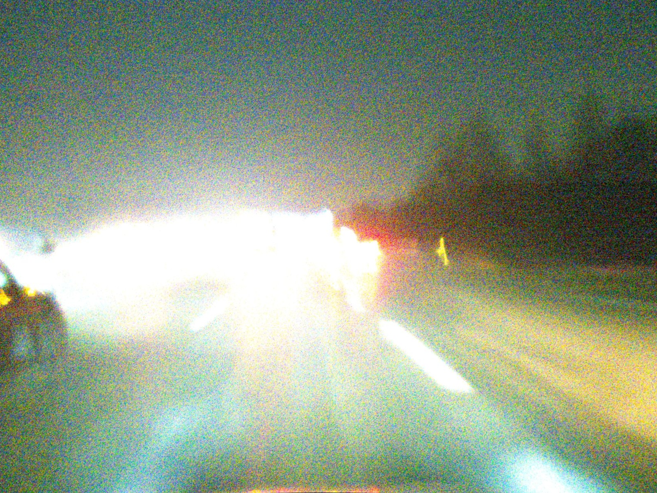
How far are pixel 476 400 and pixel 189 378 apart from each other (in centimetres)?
322

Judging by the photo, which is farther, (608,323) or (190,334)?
(608,323)

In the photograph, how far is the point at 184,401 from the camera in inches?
259

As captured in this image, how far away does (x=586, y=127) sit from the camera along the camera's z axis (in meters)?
44.0

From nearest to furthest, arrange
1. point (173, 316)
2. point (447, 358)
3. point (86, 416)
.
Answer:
point (86, 416), point (447, 358), point (173, 316)

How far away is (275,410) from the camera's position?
6.43 meters

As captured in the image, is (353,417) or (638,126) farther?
(638,126)

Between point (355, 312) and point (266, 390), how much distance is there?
8591 mm

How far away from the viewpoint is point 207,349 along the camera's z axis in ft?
32.3

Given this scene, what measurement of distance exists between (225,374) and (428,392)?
8.07 ft

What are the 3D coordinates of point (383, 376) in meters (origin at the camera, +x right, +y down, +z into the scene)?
(0.66, 1.49, 8.00)

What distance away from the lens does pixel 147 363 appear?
859 centimetres

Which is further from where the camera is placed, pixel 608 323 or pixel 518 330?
pixel 608 323

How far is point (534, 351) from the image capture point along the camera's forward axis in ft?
32.8

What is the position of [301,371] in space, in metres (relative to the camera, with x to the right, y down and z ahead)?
(-0.33, 1.47, 8.18)

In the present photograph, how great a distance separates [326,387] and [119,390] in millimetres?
2215

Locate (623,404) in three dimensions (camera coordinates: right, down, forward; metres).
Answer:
(2.97, 1.51, 6.73)

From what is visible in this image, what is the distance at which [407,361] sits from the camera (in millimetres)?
8988

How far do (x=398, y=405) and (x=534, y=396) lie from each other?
153 cm

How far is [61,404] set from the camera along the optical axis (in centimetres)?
647

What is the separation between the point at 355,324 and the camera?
13224 mm

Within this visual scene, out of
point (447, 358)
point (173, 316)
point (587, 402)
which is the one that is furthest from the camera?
point (173, 316)

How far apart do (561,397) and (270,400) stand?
3.04 m
